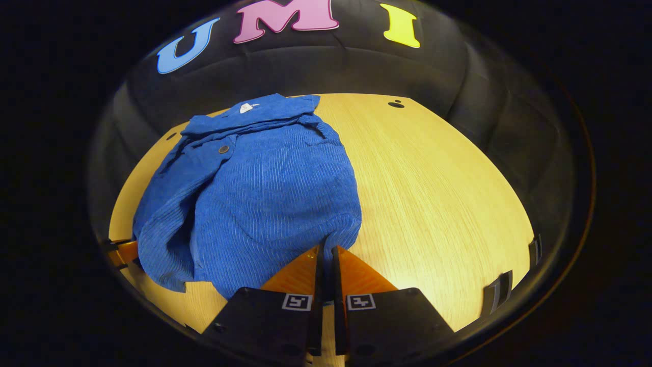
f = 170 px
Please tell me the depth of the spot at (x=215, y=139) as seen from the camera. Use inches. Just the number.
11.6
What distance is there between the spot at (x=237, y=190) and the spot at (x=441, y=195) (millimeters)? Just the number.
284
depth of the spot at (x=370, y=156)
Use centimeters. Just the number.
25.3
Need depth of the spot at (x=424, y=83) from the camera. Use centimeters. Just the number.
46.7
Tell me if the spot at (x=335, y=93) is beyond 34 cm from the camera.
yes
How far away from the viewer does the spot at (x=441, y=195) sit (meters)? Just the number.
0.195
